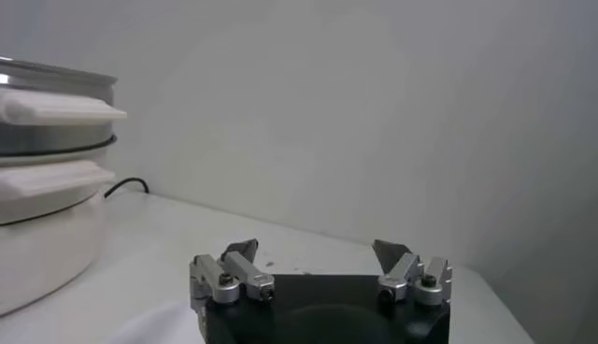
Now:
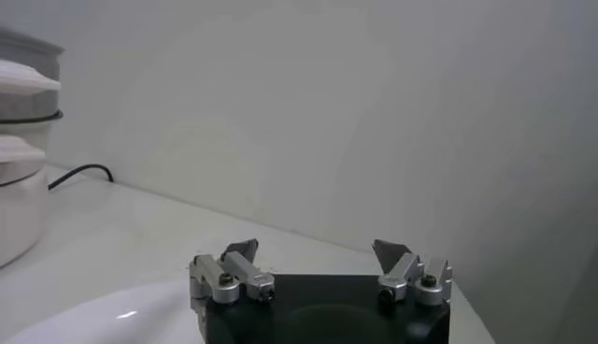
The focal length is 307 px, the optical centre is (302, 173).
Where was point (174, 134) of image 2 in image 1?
[204, 145]
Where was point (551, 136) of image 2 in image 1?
[569, 132]
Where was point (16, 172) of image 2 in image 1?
[85, 193]
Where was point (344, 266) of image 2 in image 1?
[373, 264]
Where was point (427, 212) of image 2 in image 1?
[449, 210]
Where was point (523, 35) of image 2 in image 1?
[537, 37]
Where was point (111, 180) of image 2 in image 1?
[147, 192]
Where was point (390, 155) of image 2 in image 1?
[411, 157]
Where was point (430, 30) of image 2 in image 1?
[446, 37]
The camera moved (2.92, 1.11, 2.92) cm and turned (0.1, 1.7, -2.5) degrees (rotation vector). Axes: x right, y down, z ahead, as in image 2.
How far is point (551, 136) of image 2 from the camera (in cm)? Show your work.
Same point in image 1: (569, 132)
Lens distortion: small
Corrected for the turn = (569, 132) rotated by (-0.1, -1.7, 2.5) degrees = (555, 145)
Shift in y = 145 - 136 = 9 px, too small to triangulate
Estimated depth ≈ 44.7 cm
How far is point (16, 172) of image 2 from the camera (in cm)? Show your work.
Same point in image 1: (85, 193)
Lens distortion: small
Corrected for the turn = (85, 193) rotated by (-0.1, -1.7, 2.5) degrees = (70, 184)
Shift in x = 70 - 16 = 54 px
Pixels from centre = 70 - 302 = -232 px
Depth = (focal length * move right - pixels from centre * move ahead) / shift = (307 * 2.92 - (-232) * 2.92) / 54 = (896.44 - (-677.44)) / 54 = 1573.88 / 54 = 29.1 cm
